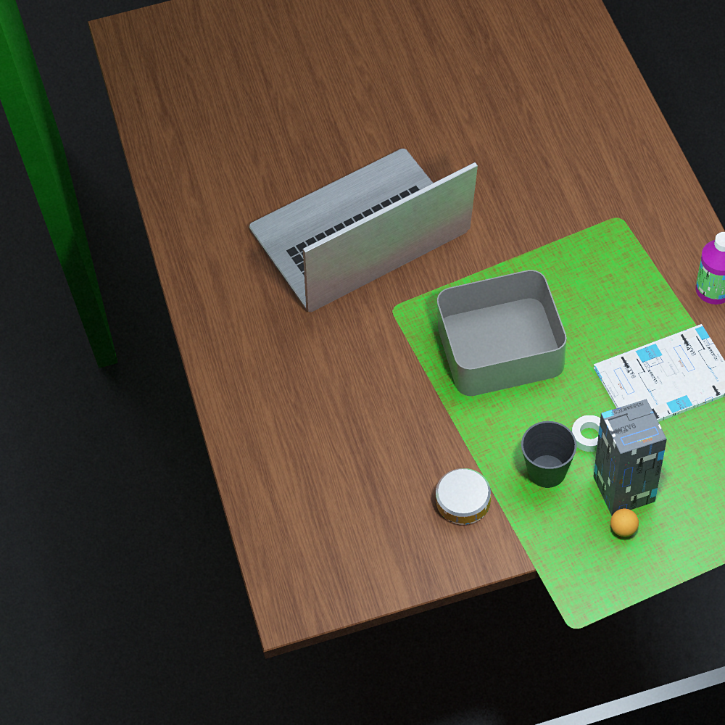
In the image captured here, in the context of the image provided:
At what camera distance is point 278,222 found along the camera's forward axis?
9.348 feet

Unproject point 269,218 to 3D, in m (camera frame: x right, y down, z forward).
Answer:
(-0.163, -0.252, 2.855)

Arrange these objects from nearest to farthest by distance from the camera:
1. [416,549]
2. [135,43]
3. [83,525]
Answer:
[416,549]
[135,43]
[83,525]

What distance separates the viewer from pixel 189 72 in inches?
120.98

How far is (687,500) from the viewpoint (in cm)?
251.8

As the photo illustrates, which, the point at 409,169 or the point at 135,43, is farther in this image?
the point at 135,43

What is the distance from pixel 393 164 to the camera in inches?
114.35

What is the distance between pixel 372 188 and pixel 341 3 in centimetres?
47.2

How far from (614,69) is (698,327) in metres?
0.594

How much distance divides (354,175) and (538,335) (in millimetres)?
463

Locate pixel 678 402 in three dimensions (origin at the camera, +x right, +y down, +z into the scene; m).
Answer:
(0.505, 0.063, 2.603)

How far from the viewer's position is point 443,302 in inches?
105.83

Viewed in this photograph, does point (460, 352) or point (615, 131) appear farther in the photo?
point (615, 131)

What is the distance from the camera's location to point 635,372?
8.655 ft

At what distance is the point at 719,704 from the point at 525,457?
0.481 metres

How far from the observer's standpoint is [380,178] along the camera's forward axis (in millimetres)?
2888

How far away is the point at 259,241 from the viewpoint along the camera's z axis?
2832 mm
